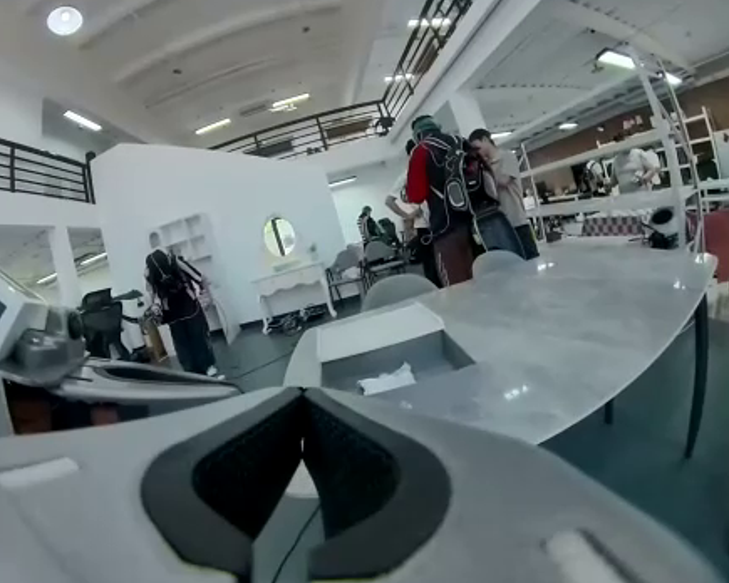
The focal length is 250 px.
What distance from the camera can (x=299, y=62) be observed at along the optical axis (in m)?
4.723

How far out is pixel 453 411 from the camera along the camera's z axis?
0.362 m

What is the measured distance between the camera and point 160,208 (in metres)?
2.901

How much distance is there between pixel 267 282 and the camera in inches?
129.12

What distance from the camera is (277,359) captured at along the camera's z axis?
2.360 metres

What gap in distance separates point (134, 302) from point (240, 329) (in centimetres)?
174.2

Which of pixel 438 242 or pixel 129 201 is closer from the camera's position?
pixel 438 242

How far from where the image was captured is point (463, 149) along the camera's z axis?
1.384m

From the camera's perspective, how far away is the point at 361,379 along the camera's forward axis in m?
0.473

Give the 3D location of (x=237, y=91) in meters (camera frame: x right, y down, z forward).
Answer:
(-3.087, -5.221, 4.800)

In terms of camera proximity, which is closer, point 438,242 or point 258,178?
point 438,242

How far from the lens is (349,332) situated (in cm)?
54.2

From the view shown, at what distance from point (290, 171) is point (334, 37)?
4.153 m

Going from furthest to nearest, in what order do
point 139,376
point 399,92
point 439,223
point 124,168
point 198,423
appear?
1. point 399,92
2. point 124,168
3. point 439,223
4. point 139,376
5. point 198,423

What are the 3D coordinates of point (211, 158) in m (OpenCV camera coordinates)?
(-2.214, -1.992, 2.993)

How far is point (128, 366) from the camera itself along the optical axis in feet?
0.412

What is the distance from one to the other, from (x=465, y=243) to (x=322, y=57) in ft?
21.267

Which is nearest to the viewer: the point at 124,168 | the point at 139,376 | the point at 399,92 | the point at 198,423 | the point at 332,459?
the point at 198,423

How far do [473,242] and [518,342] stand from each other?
1.127m

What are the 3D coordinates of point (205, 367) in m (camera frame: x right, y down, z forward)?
(-1.461, 0.762, 2.051)

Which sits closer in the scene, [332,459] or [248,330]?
[332,459]

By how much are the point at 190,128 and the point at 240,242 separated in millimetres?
5248

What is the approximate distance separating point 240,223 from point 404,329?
346.7 centimetres
